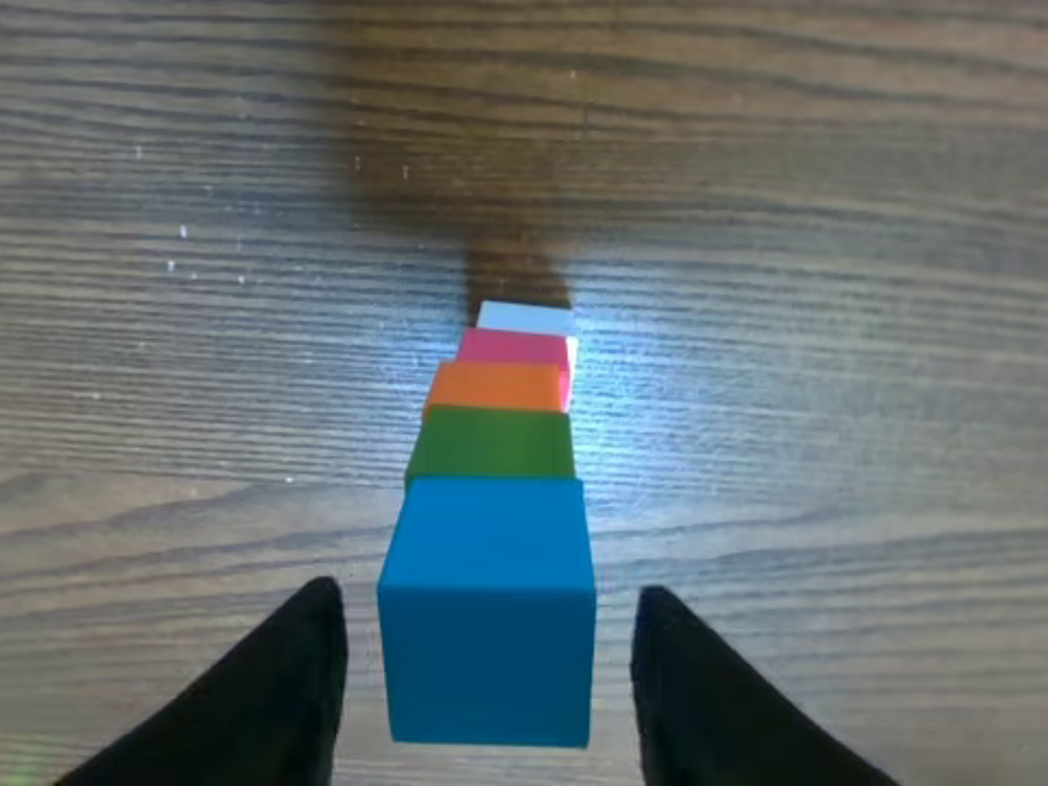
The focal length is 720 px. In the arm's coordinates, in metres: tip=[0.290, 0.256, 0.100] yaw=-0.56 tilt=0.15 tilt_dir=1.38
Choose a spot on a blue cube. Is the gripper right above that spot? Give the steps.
Blue cube: pixel (490, 634)
Where the gripper would land: (488, 619)
Offset right in the picture: about 0.001 m
Offset up in the picture: about 0.006 m (as if seen from straight overhead; perspective puts the point's pixel below the landing spot)
Picture right, in the arm's axes = (cos(yaw), sin(yaw)) = (cos(-0.56), sin(-0.56)) = (0.847, -0.531)
Picture up, in the arm's axes = (-sin(yaw), cos(yaw)) = (0.531, 0.847)
Move = offset right * picture right + offset up * picture up = 0.001 * (0.847, -0.531) + 0.006 * (0.531, 0.847) = (0.004, 0.005) m
Target = tip + move = (0.290, 0.256) + (0.004, 0.005) = (0.294, 0.261) m
Distance to move = sqrt(0.004^2 + 0.005^2) = 0.006 m
Lined up (within 0.02 m)? 0.006 < 0.02, so yes
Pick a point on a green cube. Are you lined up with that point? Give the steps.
Green cube: pixel (490, 446)
Where the gripper would land: (488, 619)
Offset right in the picture: about -0.002 m
Offset up in the picture: about 0.016 m
Picture right, in the arm's axes = (cos(yaw), sin(yaw)) = (cos(-0.56), sin(-0.56)) = (0.847, -0.531)
Picture up, in the arm's axes = (-sin(yaw), cos(yaw)) = (0.531, 0.847)
Move = offset right * picture right + offset up * picture up = -0.002 * (0.847, -0.531) + 0.016 * (0.531, 0.847) = (0.007, 0.015) m
Target = tip + move = (0.290, 0.256) + (0.007, 0.015) = (0.297, 0.271) m
Distance to move = sqrt(0.007^2 + 0.015^2) = 0.017 m
Lined up (within 0.02 m)? 0.017 < 0.02, so yes
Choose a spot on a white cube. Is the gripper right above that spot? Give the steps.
White cube: pixel (525, 322)
Where the gripper would land: (488, 619)
Offset right in the picture: about 0.002 m
Offset up in the picture: about 0.015 m
Picture right, in the arm's axes = (cos(yaw), sin(yaw)) = (cos(-0.56), sin(-0.56)) = (0.847, -0.531)
Picture up, in the arm's axes = (-sin(yaw), cos(yaw)) = (0.531, 0.847)
Move = offset right * picture right + offset up * picture up = 0.002 * (0.847, -0.531) + 0.015 * (0.531, 0.847) = (0.010, 0.012) m
Target = tip + move = (0.290, 0.256) + (0.010, 0.012) = (0.300, 0.268) m
Distance to move = sqrt(0.010^2 + 0.012^2) = 0.016 m
Lined up (within 0.02 m)? 0.016 < 0.02, so yes
